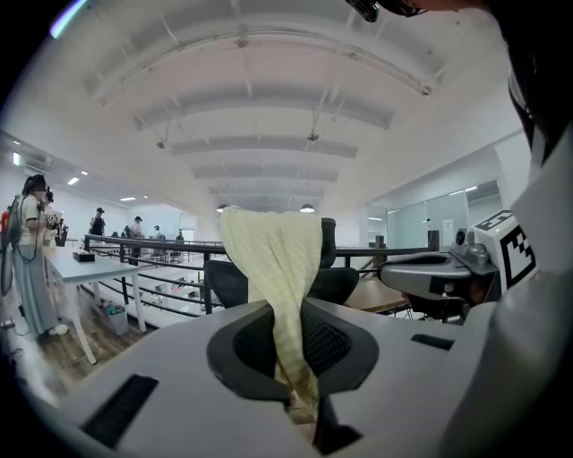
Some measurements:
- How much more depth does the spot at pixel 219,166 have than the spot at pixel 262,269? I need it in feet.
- ~13.2 feet
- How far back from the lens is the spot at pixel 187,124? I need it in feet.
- ~7.3 feet
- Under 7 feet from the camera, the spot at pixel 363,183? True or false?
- False
